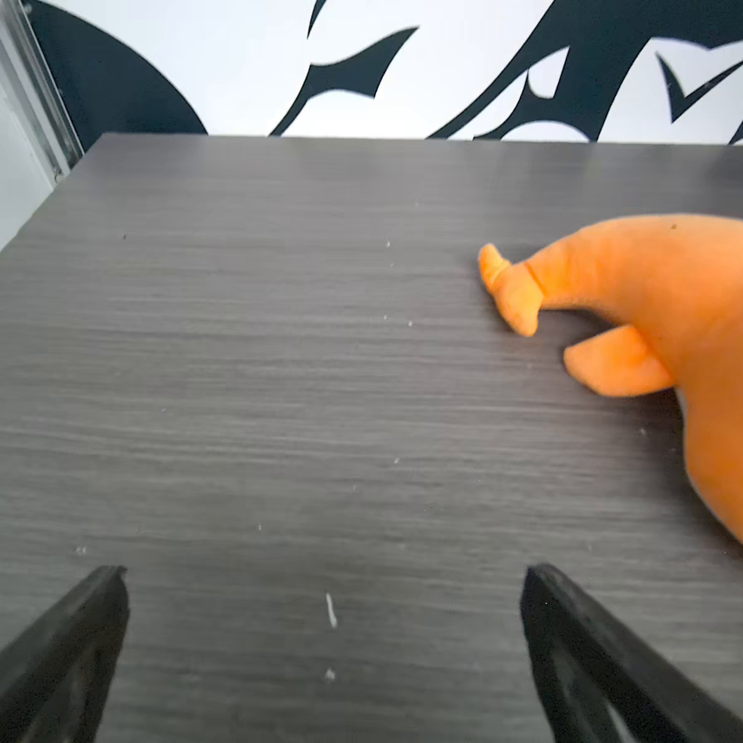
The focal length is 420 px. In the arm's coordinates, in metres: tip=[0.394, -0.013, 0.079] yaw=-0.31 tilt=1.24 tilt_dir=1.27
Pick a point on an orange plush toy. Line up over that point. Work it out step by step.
Orange plush toy: at (739, 385)
Going straight down, the gripper lands at: (319, 655)
Offset right in the picture ≈ 0.153 m
Offset up in the picture ≈ 0.068 m
Picture right, in the arm's axes = (cos(yaw), sin(yaw)) = (cos(-0.31), sin(-0.31)) = (0.952, -0.305)
Picture up, in the arm's axes = (-sin(yaw), cos(yaw)) = (0.305, 0.952)
Move = offset right × picture right + offset up × picture up = 0.153 × (0.952, -0.305) + 0.068 × (0.305, 0.952) = (0.166, 0.018) m
New position = tip + move = (0.394, -0.013) + (0.166, 0.018) = (0.560, 0.005) m
Distance to move = √(0.166² + 0.018²) = 0.167 m
Lined up to begin with (within 0.02 m)? 0.167 ≥ 0.02, so no
